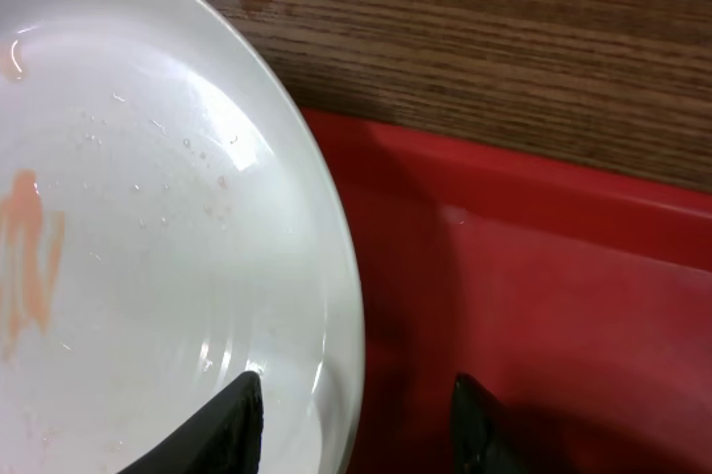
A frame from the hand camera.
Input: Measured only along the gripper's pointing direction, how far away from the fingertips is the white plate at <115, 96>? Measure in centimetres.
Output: 5.4 centimetres
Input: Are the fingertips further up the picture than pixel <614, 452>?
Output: yes
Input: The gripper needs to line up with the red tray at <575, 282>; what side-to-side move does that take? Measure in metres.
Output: 0.056 metres right
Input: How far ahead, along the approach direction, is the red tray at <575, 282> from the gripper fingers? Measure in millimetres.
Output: 23 millimetres
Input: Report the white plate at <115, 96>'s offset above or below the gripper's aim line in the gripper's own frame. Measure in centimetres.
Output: 5.7 centimetres up
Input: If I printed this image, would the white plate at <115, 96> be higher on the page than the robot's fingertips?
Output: yes
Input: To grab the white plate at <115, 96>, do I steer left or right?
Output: left
